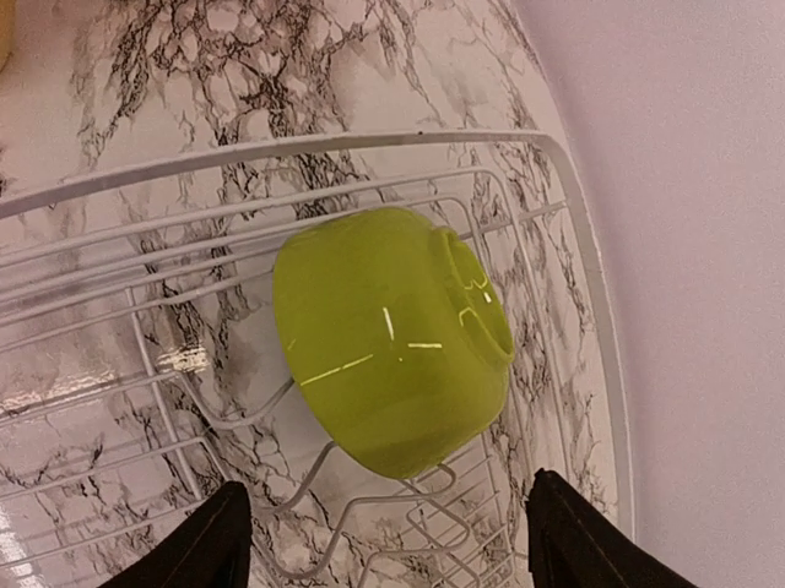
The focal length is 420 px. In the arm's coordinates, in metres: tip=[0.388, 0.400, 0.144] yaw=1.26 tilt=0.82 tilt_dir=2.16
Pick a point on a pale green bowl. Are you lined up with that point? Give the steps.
Pale green bowl: pixel (394, 330)
Where the gripper would land if lowered vertically: (245, 427)
Gap right in the picture ≈ 0.016 m
Gap up in the picture ≈ 0.044 m
Picture right, in the arm's axes = (cos(yaw), sin(yaw)) = (cos(1.26), sin(1.26)) = (0.306, 0.952)
Picture up, in the arm's axes = (-sin(yaw), cos(yaw)) = (-0.952, 0.306)
Move = gap right × picture right + gap up × picture up = 0.016 × (0.306, 0.952) + 0.044 × (-0.952, 0.306) = (-0.037, 0.029) m
Goal = tip + move = (0.388, 0.400) + (-0.037, 0.029) = (0.351, 0.429) m
Distance to move = √((-0.037)² + 0.029²) = 0.047 m
Lined up (within 0.02 m)? 0.047 ≥ 0.02, so no
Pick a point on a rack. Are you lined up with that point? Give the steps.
Rack: pixel (464, 544)
Where the gripper would land if lowered vertically: (245, 427)
Gap right in the picture ≈ 0.154 m
Gap up in the picture ≈ -0.106 m
Picture right, in the arm's axes = (cos(yaw), sin(yaw)) = (cos(1.26), sin(1.26)) = (0.306, 0.952)
Picture up, in the arm's axes = (-sin(yaw), cos(yaw)) = (-0.952, 0.306)
Move = gap right × picture right + gap up × picture up = 0.154 × (0.306, 0.952) + (-0.106) × (-0.952, 0.306) = (0.148, 0.114) m
Goal = tip + move = (0.388, 0.400) + (0.148, 0.114) = (0.536, 0.514) m
Distance to move = √(0.148² + 0.114²) = 0.187 m
Lined up (within 0.02 m)? 0.187 ≥ 0.02, so no
